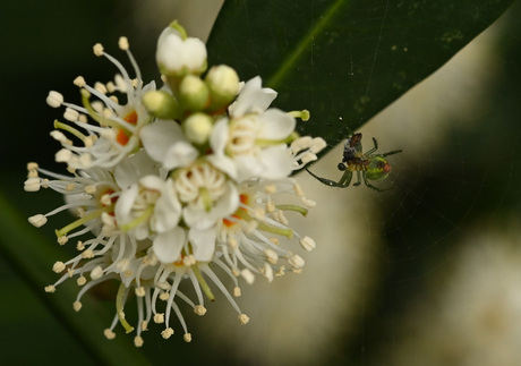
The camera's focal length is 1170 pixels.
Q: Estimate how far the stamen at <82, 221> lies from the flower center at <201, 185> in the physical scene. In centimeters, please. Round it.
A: I get 2 centimeters.
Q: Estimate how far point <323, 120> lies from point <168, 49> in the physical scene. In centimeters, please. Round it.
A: I get 3 centimeters.
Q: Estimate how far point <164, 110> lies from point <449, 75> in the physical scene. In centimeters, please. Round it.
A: I get 7 centimeters.
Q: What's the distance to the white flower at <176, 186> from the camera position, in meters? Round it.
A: Roughly 0.11 meters from the viewpoint.
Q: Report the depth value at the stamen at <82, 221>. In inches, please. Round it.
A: Roughly 5 inches from the viewpoint.
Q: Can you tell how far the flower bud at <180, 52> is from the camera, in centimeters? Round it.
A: Maybe 11 centimeters.
